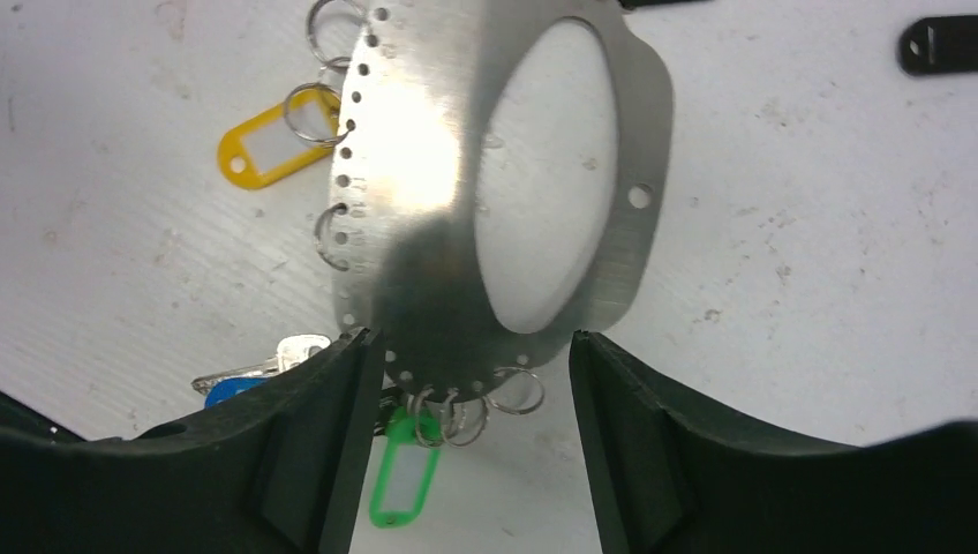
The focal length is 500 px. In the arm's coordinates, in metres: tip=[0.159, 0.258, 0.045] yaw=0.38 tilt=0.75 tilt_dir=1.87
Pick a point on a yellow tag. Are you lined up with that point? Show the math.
Yellow tag: pixel (263, 132)
Spot straight below the gripper: (468, 311)
Offset right in the picture ≈ -0.072 m
Offset up in the picture ≈ 0.065 m
Picture right, in the arm's axes = (cos(yaw), sin(yaw)) = (cos(0.38), sin(0.38)) = (0.929, 0.371)
Picture up, in the arm's axes = (-sin(yaw), cos(yaw)) = (-0.371, 0.929)
Move = offset right × picture right + offset up × picture up = -0.072 × (0.929, 0.371) + 0.065 × (-0.371, 0.929) = (-0.091, 0.034) m
Goal = tip + move = (0.159, 0.258) + (-0.091, 0.034) = (0.068, 0.292) m
Distance to move = √((-0.091)² + 0.034²) = 0.097 m
Lined up (within 0.02 m)? 0.097 ≥ 0.02, so no
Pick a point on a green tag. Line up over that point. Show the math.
Green tag: pixel (408, 464)
Spot straight below the gripper: (468, 311)
Offset right in the picture ≈ -0.023 m
Offset up in the picture ≈ -0.061 m
Picture right, in the arm's axes = (cos(yaw), sin(yaw)) = (cos(0.38), sin(0.38)) = (0.929, 0.371)
Picture up, in the arm's axes = (-sin(yaw), cos(yaw)) = (-0.371, 0.929)
Move = offset right × picture right + offset up × picture up = -0.023 × (0.929, 0.371) + (-0.061) × (-0.371, 0.929) = (0.001, -0.065) m
Goal = tip + move = (0.159, 0.258) + (0.001, -0.065) = (0.160, 0.193) m
Distance to move = √(0.001² + (-0.065)²) = 0.065 m
Lined up already (within 0.02 m)? 0.065 ≥ 0.02, so no
